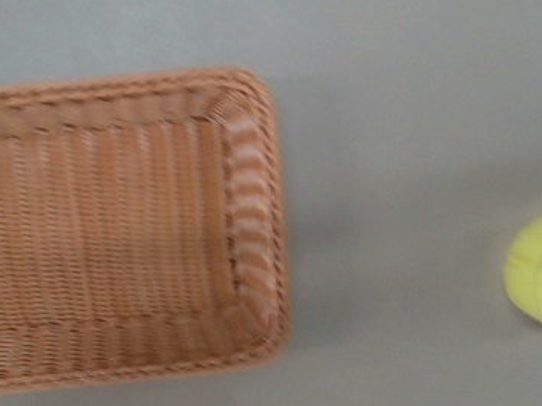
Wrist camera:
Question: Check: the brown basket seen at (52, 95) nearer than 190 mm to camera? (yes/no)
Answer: No

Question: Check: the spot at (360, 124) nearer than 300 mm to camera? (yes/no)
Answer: No

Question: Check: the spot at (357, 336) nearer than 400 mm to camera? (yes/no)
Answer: No

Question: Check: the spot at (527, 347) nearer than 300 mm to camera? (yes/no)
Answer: No

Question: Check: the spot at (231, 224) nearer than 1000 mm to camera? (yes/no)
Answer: Yes

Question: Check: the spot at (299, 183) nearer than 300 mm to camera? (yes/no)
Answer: No

